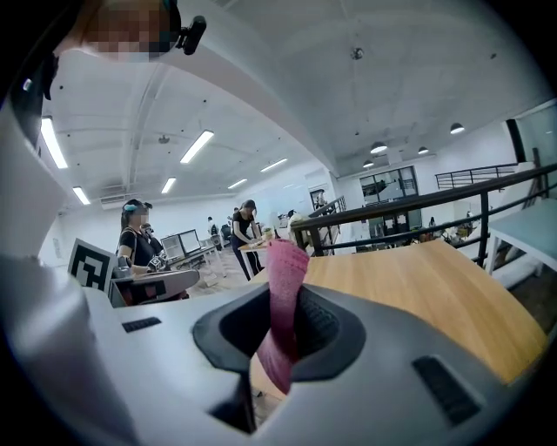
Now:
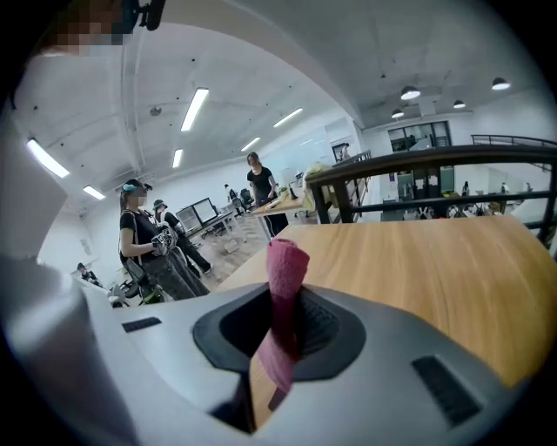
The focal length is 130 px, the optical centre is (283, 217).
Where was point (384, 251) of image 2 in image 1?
[343, 271]
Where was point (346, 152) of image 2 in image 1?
[322, 198]
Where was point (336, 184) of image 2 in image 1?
[312, 229]
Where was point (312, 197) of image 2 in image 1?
[295, 238]
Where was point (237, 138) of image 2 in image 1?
[226, 176]
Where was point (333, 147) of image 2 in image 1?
[311, 193]
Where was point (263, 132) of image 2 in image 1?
[250, 175]
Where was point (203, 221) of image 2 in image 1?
[186, 252]
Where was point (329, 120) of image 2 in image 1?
[308, 170]
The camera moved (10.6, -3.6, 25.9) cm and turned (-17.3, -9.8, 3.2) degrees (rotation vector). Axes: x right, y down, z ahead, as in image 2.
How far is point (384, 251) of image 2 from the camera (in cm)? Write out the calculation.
Same point in image 1: (343, 271)
Lens distortion: too large to triangulate
Estimated depth ≈ 34.9 cm
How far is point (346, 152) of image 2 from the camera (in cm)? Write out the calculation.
Same point in image 1: (322, 198)
Lens distortion: too large to triangulate
Estimated depth ≈ 408.5 cm
